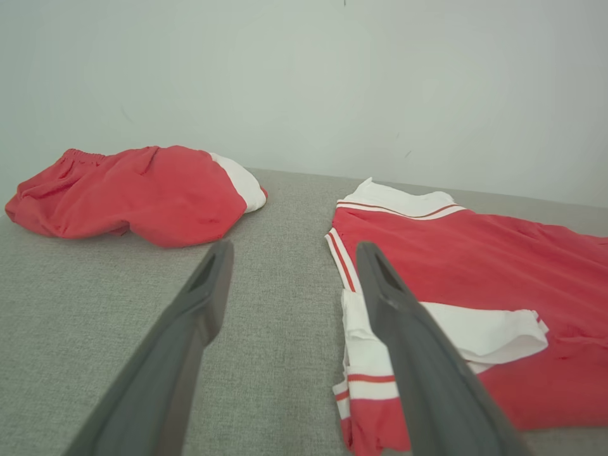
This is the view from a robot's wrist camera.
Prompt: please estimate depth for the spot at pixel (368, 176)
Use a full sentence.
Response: In this image, the depth of the spot at pixel (368, 176) is roughly 685 mm.

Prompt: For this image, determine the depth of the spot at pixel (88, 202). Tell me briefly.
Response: The spot at pixel (88, 202) sits 280 mm from the camera.

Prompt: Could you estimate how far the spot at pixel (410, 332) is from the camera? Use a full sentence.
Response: From the viewpoint of this photo, the spot at pixel (410, 332) is 75 mm away.

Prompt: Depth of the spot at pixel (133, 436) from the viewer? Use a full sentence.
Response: Along the camera's viewing axis, the spot at pixel (133, 436) is 49 mm out.

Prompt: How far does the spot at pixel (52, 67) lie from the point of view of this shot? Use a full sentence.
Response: The camera depth at the spot at pixel (52, 67) is 549 mm.

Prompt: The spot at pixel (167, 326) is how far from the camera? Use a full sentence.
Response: The spot at pixel (167, 326) appears at a camera distance of 70 mm.

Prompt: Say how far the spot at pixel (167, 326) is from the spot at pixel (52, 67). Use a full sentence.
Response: As the crow flies, the spot at pixel (167, 326) to the spot at pixel (52, 67) is 734 mm.

